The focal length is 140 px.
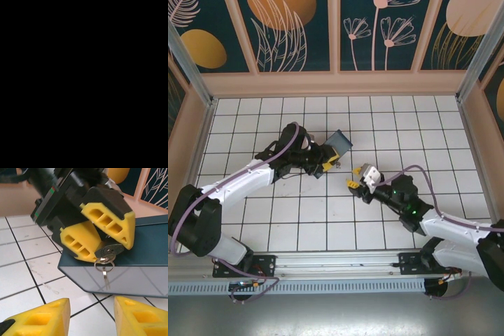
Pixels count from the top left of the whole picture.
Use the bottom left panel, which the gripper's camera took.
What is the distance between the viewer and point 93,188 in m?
0.114

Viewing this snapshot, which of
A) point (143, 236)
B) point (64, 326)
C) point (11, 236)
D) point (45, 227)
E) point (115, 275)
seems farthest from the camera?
point (45, 227)

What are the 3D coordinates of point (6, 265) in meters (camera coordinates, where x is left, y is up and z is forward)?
(0.193, -0.033, 0.349)

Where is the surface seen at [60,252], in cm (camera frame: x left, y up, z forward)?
(6.9, -0.3, 41.6)

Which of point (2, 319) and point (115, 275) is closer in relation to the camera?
point (115, 275)

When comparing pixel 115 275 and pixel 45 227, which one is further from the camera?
pixel 45 227

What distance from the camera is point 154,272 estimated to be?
0.159 metres

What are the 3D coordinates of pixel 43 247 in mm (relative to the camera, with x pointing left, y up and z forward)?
(122, 12, 427)

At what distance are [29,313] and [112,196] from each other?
11.5 cm

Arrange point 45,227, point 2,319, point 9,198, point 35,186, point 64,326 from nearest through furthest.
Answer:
point 64,326
point 35,186
point 2,319
point 45,227
point 9,198

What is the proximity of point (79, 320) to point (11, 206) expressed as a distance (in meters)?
0.573

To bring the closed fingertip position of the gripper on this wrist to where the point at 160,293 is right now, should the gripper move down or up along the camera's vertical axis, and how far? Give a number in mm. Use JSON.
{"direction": "down", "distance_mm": 31}

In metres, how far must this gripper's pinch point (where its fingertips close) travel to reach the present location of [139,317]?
0.033

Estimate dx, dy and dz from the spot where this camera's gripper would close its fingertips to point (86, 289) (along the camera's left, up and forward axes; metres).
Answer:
(0.000, -0.040, 0.186)

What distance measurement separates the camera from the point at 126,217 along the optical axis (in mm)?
121

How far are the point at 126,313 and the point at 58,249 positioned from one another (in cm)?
37.8

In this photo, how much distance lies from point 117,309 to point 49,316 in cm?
3.9

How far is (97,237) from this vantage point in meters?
0.164

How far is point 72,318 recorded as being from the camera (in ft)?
0.839

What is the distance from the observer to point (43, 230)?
51.7 centimetres

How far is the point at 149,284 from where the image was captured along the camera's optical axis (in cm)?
19.3

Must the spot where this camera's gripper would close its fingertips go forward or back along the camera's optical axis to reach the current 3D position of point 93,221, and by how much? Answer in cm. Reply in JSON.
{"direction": "forward", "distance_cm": 3.8}

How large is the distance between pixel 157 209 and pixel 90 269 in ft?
1.752

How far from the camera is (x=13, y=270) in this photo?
33.7 centimetres

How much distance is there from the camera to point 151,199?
0.590 m

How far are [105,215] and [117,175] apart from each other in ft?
2.319
